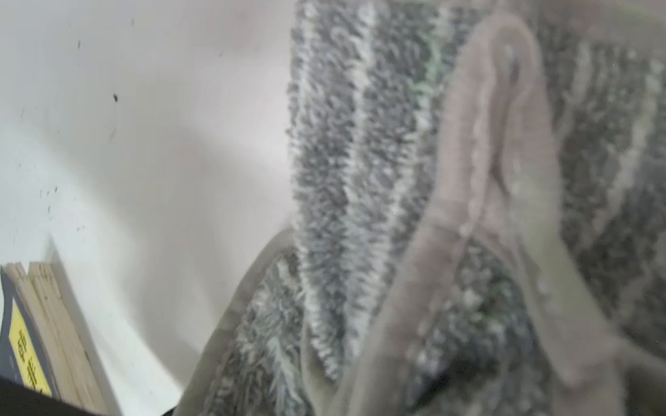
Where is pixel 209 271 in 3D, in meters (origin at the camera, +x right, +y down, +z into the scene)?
(-0.048, 0.023, 0.171)

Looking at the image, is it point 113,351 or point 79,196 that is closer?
point 113,351

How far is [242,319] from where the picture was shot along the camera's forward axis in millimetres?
119

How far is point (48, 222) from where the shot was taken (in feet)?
0.955

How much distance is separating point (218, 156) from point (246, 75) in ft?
0.107

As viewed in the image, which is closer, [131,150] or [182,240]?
[182,240]

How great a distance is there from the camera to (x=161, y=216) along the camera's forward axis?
0.198 meters

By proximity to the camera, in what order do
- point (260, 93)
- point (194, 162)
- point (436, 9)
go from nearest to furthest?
point (436, 9), point (260, 93), point (194, 162)

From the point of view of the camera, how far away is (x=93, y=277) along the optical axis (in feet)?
0.796

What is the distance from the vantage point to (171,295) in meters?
0.189

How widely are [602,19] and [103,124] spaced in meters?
0.254

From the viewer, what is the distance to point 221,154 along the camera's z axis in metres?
0.170

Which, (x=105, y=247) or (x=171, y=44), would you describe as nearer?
(x=171, y=44)

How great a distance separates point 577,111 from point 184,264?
16.3 centimetres

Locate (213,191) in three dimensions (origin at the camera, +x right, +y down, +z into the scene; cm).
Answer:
(-4.8, -0.7, 17.2)

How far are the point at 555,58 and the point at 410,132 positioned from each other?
0.026 metres

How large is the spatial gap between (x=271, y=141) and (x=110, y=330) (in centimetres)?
14.3

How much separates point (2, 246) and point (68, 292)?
0.136 m

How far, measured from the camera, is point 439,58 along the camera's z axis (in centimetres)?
6.5

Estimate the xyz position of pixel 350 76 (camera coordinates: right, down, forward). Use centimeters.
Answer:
(0.3, -2.2, 7.2)

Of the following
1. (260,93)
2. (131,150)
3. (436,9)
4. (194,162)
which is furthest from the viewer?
(131,150)

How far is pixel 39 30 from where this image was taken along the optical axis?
33.1cm

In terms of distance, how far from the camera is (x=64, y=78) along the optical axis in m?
0.291
